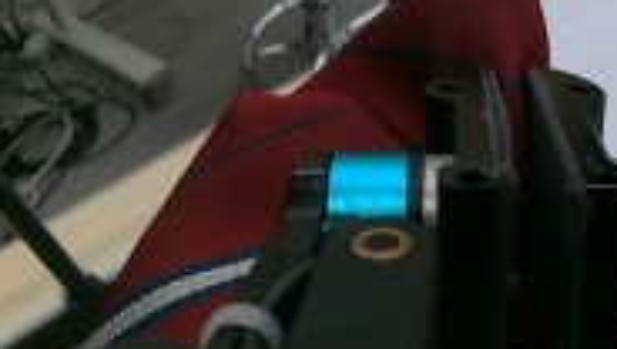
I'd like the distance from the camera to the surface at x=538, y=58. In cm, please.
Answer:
12.5 centimeters
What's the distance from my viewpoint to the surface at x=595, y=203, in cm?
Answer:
7.7 centimeters
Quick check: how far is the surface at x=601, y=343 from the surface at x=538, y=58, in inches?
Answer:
2.4 inches
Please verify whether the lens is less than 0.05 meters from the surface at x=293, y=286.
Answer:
No
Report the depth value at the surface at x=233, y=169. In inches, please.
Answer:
4.9 inches
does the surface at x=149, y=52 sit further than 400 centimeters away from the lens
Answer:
No
